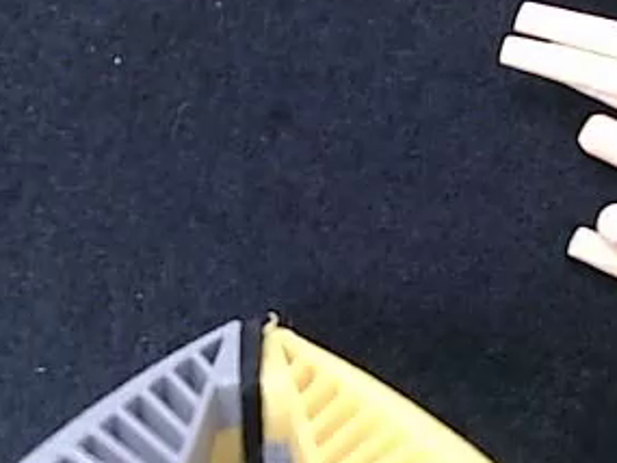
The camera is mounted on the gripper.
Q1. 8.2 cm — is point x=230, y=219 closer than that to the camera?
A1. No

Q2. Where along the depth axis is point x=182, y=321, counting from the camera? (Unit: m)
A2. ~0.133 m

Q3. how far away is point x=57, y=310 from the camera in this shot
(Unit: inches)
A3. ~5.2 in

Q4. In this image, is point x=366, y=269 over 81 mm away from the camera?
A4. Yes

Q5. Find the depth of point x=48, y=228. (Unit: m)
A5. ~0.133 m

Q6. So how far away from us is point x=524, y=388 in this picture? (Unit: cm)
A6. ~13.4 cm

